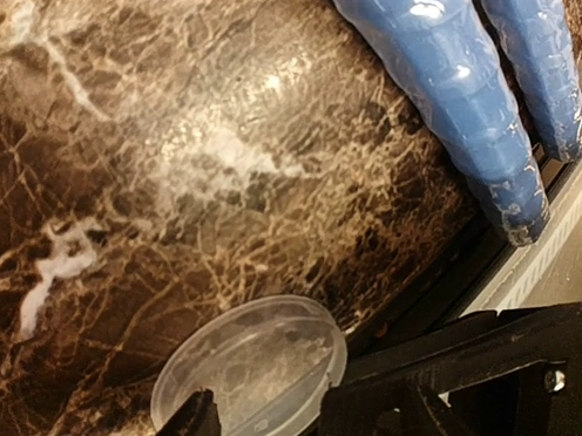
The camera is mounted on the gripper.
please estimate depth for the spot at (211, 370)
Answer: 105 millimetres
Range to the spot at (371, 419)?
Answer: 96 millimetres
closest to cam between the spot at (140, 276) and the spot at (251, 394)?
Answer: The spot at (140, 276)
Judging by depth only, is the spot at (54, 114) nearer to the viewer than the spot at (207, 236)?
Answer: Yes
